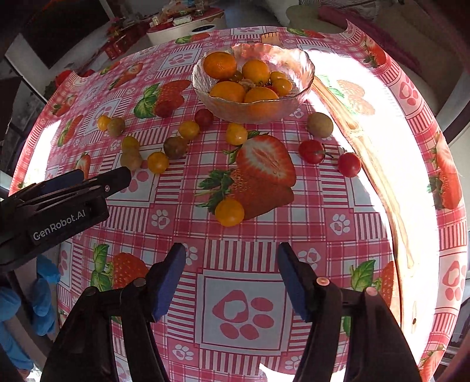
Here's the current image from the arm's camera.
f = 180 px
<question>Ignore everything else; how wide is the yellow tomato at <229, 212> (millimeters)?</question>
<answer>About 21 mm across.</answer>
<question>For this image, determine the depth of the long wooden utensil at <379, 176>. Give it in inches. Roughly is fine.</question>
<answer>About 5 in.</answer>
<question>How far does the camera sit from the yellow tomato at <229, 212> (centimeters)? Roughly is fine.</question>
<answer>It's roughly 13 cm from the lens.</answer>
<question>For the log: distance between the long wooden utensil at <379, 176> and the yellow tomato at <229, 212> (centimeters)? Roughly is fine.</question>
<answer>Approximately 14 cm.</answer>
